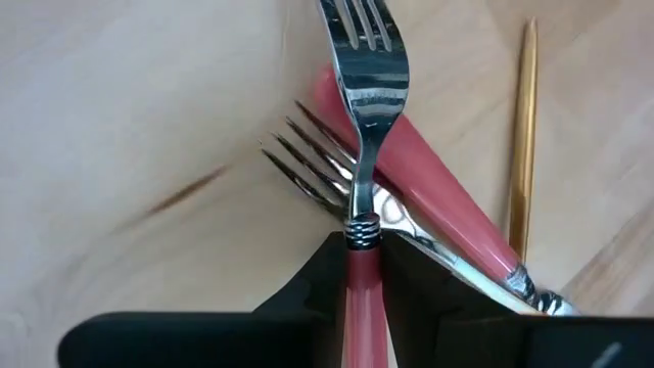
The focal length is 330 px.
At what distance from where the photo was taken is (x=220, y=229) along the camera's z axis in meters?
0.102

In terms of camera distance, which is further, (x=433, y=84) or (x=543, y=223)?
(x=543, y=223)

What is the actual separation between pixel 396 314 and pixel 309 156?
0.053 meters

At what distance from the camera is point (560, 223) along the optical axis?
0.492ft

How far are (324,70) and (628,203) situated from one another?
0.169 meters

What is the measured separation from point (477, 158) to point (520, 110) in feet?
0.089

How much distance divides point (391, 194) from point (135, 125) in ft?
0.263

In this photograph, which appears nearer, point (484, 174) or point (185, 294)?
point (185, 294)

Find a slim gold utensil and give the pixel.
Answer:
(523, 133)

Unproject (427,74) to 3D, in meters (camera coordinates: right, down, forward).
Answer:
(0.034, -0.040, 0.117)

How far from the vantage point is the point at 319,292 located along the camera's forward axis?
0.065 metres

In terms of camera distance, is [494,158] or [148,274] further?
[494,158]

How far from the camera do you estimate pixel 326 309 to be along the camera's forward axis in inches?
2.33

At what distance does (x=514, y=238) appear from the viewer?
5.47 inches

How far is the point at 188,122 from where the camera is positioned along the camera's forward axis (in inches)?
3.73

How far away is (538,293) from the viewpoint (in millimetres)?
144

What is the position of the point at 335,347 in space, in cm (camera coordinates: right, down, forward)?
(0.1, 3.0, 6.2)

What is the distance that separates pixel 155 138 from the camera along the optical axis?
9.3cm

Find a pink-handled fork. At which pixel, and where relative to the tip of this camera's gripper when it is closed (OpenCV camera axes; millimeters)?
(360, 153), offset (-1, -29, -13)
